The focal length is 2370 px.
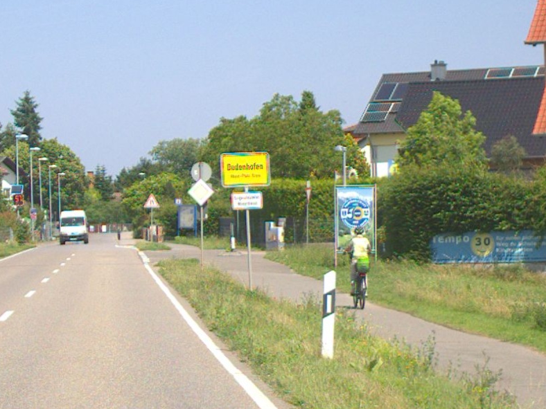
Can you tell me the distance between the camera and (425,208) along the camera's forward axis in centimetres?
7748

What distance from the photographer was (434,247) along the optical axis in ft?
252

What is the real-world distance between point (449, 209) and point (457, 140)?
8.56ft

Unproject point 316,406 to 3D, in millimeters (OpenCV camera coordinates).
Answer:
(349, 1623, 19218)

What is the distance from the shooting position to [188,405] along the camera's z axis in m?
19.4

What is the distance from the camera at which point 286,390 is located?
21068 mm

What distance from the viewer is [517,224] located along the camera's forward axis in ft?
249

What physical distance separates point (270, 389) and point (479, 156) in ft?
186

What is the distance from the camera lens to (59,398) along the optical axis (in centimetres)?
1974

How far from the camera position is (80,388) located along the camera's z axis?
21.2 metres

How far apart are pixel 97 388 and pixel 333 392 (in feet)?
10.1

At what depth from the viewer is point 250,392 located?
20888 millimetres

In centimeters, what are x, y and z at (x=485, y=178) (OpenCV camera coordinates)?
(670, -80, 7568)

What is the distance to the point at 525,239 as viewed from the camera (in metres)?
75.9

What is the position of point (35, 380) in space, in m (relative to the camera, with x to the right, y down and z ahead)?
(-2.23, 1.65, 22.30)
